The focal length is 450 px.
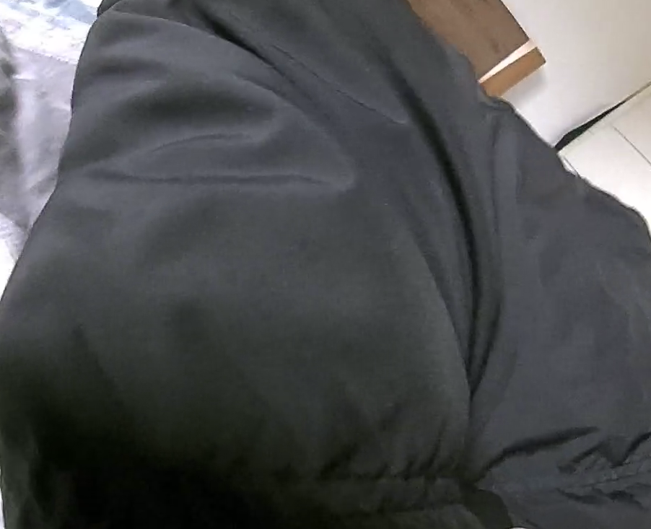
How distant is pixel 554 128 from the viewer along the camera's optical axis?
72.83 inches

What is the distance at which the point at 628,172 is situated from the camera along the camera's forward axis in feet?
5.117

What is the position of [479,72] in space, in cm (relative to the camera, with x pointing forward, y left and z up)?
(158.9, -58.8, 79.0)

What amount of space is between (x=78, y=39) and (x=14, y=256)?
217 millimetres

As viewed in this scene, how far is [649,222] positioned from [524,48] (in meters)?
0.847

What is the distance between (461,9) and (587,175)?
0.916m

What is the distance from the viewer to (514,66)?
155.5 cm

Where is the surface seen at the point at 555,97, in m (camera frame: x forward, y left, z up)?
(1.730, -1.007, 0.805)

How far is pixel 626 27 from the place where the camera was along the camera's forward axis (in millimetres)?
1441

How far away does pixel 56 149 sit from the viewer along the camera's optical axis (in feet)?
0.642

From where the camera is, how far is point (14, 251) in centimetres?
14.7

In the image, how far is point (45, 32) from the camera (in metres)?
0.243

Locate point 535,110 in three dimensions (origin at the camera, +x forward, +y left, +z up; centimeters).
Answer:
(178.4, -92.7, 74.1)

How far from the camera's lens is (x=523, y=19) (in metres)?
1.464

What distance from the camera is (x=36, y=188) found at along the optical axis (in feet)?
0.569

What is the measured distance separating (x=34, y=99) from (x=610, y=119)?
2232mm
